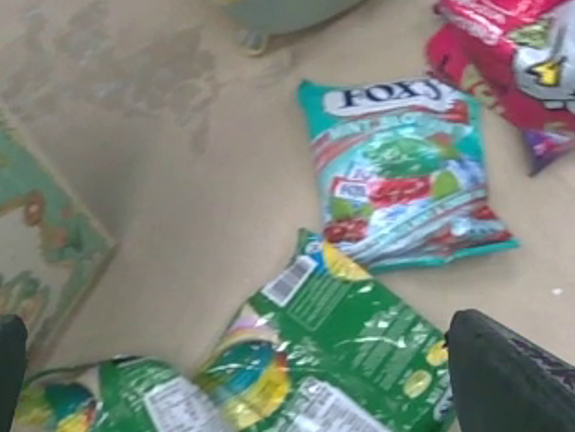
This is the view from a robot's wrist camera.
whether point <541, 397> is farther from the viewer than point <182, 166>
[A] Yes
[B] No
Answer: B
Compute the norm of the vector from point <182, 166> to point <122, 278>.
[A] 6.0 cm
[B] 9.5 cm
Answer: B
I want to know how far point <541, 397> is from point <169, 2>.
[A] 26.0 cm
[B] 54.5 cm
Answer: B
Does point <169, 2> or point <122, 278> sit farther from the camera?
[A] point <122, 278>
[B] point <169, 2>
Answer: B
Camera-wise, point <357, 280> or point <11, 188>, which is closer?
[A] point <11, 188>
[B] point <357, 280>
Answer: A
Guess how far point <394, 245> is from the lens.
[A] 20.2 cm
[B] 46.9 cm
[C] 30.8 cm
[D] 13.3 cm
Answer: B
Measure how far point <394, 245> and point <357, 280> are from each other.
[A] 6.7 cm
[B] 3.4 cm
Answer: B
